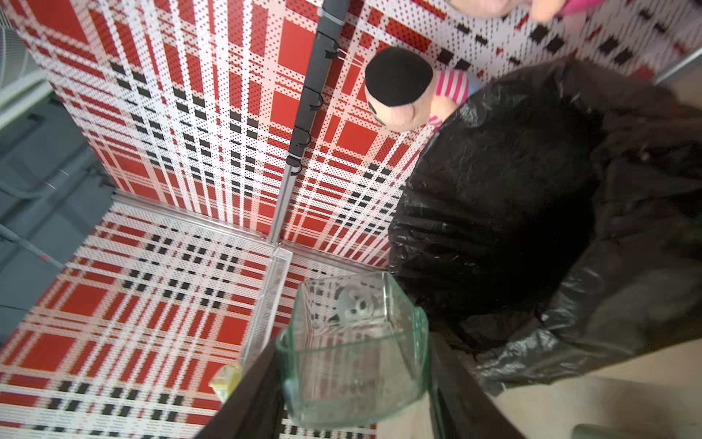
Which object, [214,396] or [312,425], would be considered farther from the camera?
[214,396]

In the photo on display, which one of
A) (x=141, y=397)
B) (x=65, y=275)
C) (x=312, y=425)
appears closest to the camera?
(x=312, y=425)

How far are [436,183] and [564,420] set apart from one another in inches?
13.64

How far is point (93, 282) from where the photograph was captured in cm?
68.7

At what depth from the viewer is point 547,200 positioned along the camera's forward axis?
11.94 inches

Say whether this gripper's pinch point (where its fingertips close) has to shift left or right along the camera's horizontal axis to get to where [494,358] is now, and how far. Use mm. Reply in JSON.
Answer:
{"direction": "right", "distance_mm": 85}

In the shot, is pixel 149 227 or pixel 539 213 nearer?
pixel 539 213

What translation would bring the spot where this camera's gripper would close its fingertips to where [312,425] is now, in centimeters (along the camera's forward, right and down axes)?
(-2.0, -1.3, 0.9)

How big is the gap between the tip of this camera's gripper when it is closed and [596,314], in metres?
0.117

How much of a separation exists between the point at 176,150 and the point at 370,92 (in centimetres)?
54.9

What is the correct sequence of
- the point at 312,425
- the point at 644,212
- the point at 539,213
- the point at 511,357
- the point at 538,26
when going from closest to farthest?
the point at 312,425 → the point at 644,212 → the point at 511,357 → the point at 539,213 → the point at 538,26

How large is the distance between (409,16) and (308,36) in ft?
0.501

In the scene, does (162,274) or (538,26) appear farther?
(162,274)

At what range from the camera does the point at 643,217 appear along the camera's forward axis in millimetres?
109

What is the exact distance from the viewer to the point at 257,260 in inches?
34.36

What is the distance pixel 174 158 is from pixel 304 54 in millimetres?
475

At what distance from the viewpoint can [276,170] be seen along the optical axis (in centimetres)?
62.8

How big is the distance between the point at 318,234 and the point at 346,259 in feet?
0.619

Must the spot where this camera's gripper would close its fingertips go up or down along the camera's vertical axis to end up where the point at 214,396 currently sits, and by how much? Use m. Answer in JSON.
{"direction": "down", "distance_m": 0.401}

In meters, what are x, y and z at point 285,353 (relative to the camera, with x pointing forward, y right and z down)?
(0.080, -0.022, 0.042)

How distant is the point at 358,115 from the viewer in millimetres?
484

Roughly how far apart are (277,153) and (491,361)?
55.2 centimetres

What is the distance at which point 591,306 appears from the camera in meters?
0.116

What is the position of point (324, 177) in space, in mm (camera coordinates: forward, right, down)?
(633, -74, -91)

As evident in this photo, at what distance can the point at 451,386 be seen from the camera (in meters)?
0.064

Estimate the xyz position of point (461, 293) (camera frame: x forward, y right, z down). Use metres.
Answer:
(0.286, 0.126, 0.084)

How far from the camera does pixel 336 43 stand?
13.49 inches
